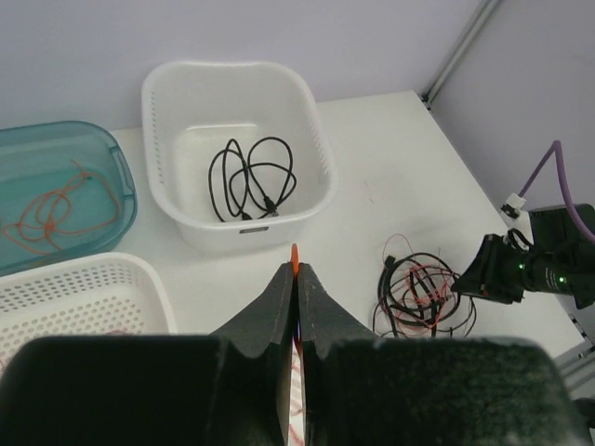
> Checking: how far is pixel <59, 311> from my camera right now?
0.542 meters
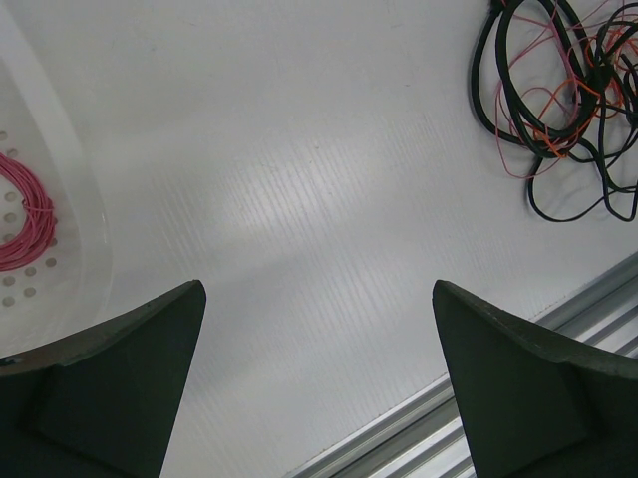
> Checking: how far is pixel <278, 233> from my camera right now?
0.274 meters
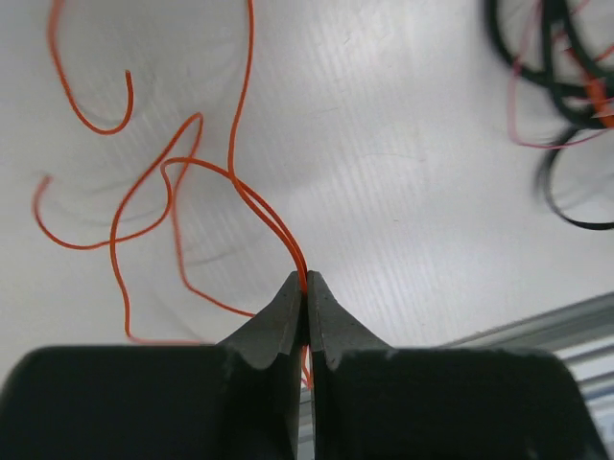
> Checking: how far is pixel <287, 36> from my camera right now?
0.160 meters
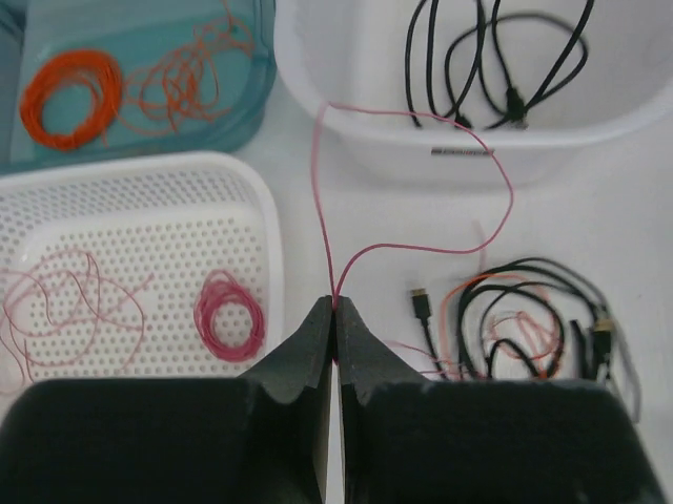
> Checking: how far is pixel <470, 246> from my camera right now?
0.393 meters
